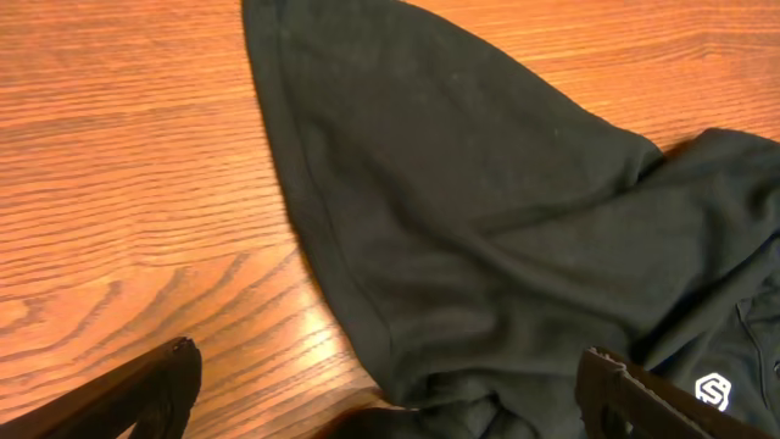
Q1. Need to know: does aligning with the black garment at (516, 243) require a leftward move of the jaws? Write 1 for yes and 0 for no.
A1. 0

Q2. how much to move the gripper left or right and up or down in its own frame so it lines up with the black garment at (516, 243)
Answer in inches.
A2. 3.0 to the right, 1.8 down

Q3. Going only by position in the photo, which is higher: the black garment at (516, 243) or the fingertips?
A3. the black garment at (516, 243)

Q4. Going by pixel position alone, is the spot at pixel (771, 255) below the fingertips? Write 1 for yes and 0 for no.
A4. 0

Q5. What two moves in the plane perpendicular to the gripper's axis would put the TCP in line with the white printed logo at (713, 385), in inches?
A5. 7.9 to the right, 5.0 down

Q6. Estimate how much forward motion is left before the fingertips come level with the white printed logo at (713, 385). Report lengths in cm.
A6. 10.3

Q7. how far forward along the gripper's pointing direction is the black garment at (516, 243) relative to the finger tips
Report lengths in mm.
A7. 138

